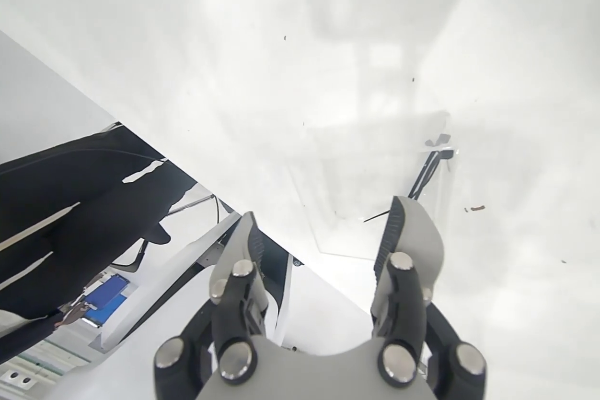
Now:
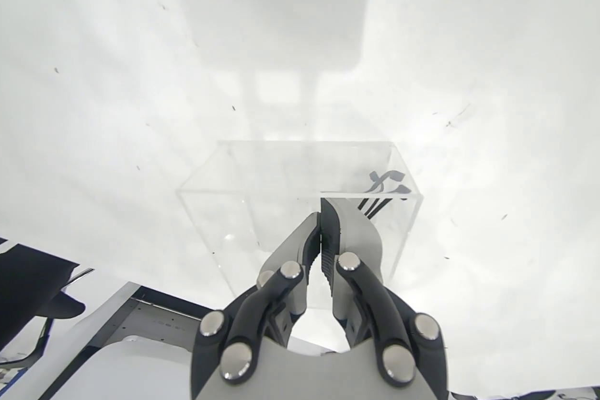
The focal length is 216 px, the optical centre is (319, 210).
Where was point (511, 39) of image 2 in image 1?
out of view
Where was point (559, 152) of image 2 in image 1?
out of view
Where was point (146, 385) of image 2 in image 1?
hidden
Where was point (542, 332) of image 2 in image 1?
out of view
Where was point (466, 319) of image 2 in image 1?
[554, 339]
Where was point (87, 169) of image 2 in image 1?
[259, 120]
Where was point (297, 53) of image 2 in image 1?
[496, 30]
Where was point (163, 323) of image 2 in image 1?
hidden
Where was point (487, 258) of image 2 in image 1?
out of view
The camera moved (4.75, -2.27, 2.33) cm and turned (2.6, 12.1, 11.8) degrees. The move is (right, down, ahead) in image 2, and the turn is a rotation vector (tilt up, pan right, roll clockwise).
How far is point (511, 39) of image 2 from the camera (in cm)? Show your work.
Match in image 1: out of view, so can't triangulate
Estimated depth ≈ 7.8 cm
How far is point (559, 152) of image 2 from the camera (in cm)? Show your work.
Match in image 1: out of view, so can't triangulate
Estimated depth ≈ 10.4 cm
